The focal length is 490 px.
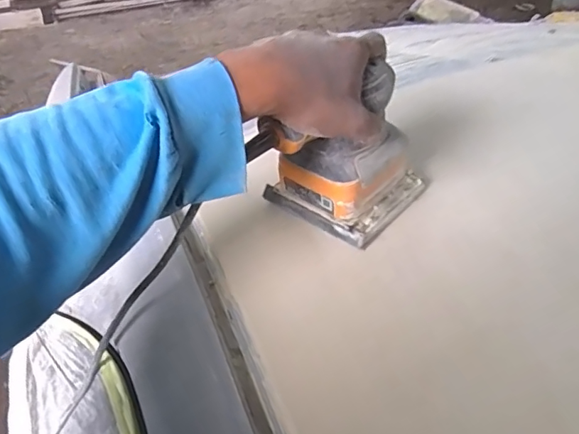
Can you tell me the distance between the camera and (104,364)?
1.369 ft

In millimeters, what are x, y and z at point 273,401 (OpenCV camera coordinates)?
(-11, 127, 334)

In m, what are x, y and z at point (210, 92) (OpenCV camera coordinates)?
(-0.045, -0.072, 0.281)

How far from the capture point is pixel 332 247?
40.8 centimetres

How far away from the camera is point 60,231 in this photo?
27.2 cm

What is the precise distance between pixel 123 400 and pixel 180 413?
0.221 feet

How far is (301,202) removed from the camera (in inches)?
16.90

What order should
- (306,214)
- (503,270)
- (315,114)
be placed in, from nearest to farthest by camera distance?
1. (315,114)
2. (503,270)
3. (306,214)

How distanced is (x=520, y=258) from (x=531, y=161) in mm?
145

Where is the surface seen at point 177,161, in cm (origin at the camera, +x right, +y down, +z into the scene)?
(-6.4, -3.2, 28.1)

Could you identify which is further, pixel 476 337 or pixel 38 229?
pixel 476 337

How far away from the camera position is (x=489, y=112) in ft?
1.844

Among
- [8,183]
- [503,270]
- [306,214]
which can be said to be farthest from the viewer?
[306,214]

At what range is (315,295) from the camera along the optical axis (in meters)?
0.376

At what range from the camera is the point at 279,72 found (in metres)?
0.290

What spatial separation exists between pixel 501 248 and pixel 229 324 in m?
0.232

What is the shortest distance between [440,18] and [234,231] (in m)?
1.431

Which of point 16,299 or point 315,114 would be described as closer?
point 16,299

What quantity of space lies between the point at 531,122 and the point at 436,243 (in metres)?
0.238

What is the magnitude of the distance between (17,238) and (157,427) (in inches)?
6.55

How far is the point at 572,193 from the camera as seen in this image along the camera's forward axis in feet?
1.484

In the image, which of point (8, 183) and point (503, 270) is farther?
point (503, 270)

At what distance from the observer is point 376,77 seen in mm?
366
